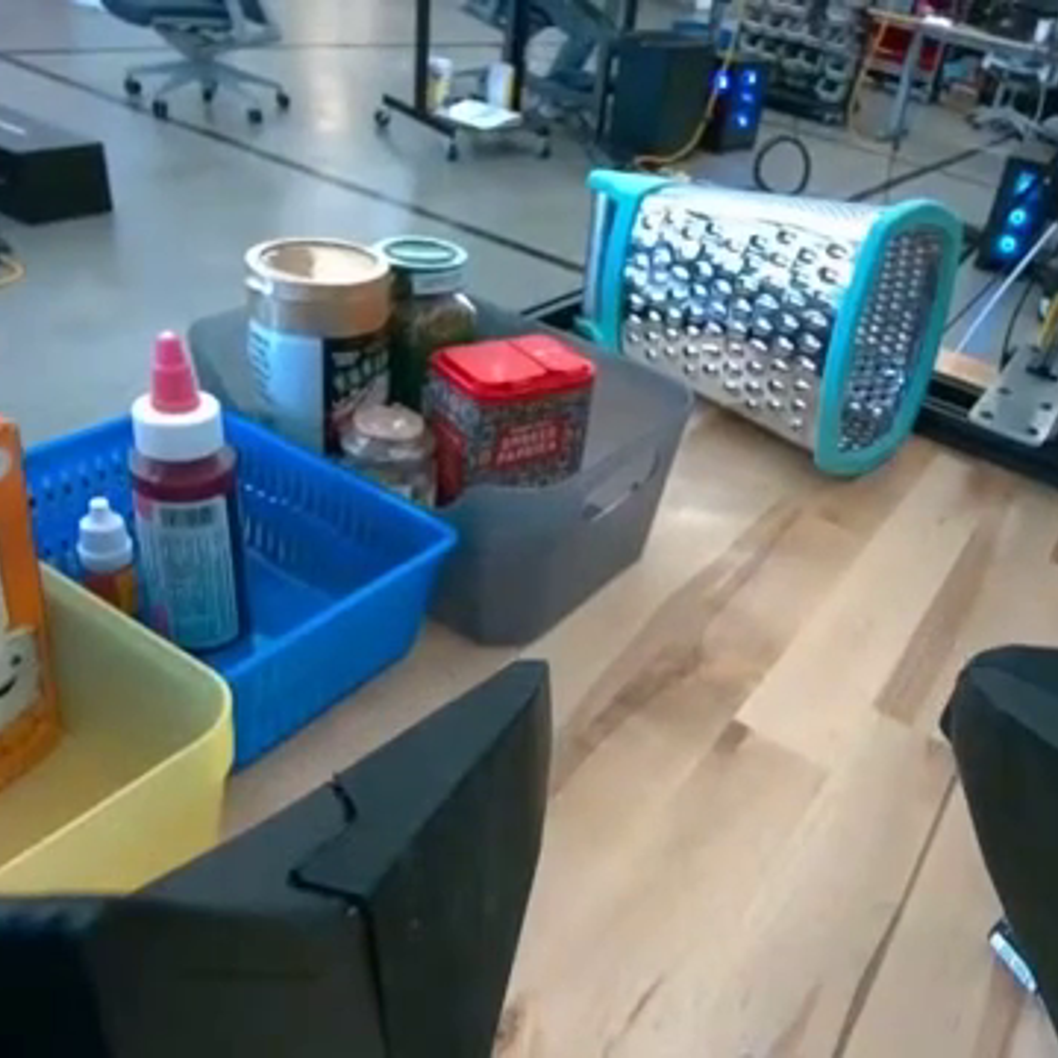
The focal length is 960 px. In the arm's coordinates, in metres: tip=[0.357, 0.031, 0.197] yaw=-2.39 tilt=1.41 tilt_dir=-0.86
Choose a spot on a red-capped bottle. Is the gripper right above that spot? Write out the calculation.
Red-capped bottle: at (186, 524)
Where the gripper would land: below the picture
Offset right in the picture ~ -0.153 m
Offset up in the picture ~ 0.201 m
Picture right, in the arm's axes = (cos(yaw), sin(yaw)) = (cos(-2.39), sin(-2.39)) = (-0.731, -0.683)
Picture up, in the arm's axes = (-sin(yaw), cos(yaw)) = (0.683, -0.731)
Move = offset right * picture right + offset up * picture up = -0.153 * (-0.731, -0.683) + 0.201 * (0.683, -0.731) = (0.249, -0.042) m
Goal = tip + move = (0.357, 0.031) + (0.249, -0.042) = (0.606, -0.011) m
Distance to move = sqrt(0.249**2 + (-0.042)**2) = 0.253 m
Lined up (within 0.02 m)? 0.253 >= 0.02, so no
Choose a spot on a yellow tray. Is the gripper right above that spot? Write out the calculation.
Yellow tray: at (110, 812)
Where the gripper would land: below the picture
Offset right in the picture ~ -0.117 m
Offset up in the picture ~ 0.078 m
Picture right, in the arm's axes = (cos(yaw), sin(yaw)) = (cos(-2.39), sin(-2.39)) = (-0.731, -0.683)
Picture up, in the arm's axes = (-sin(yaw), cos(yaw)) = (0.683, -0.731)
Move = offset right * picture right + offset up * picture up = -0.117 * (-0.731, -0.683) + 0.078 * (0.683, -0.731) = (0.139, 0.023) m
Goal = tip + move = (0.357, 0.031) + (0.139, 0.023) = (0.496, 0.054) m
Distance to move = sqrt(0.139**2 + 0.023**2) = 0.141 m
Lined up (within 0.02 m)? 0.141 >= 0.02, so no
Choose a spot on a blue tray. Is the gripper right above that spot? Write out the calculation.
Blue tray: at (345, 545)
Where the gripper would land: below the picture
Offset right in the picture ~ -0.109 m
Offset up in the picture ~ 0.245 m
Picture right, in the arm's axes = (cos(yaw), sin(yaw)) = (cos(-2.39), sin(-2.39)) = (-0.731, -0.683)
Picture up, in the arm's axes = (-sin(yaw), cos(yaw)) = (0.683, -0.731)
Move = offset right * picture right + offset up * picture up = -0.109 * (-0.731, -0.683) + 0.245 * (0.683, -0.731) = (0.247, -0.105) m
Goal = tip + move = (0.357, 0.031) + (0.247, -0.105) = (0.604, -0.074) m
Distance to move = sqrt(0.247**2 + (-0.105)**2) = 0.268 m
Lined up (within 0.02 m)? 0.268 >= 0.02, so no
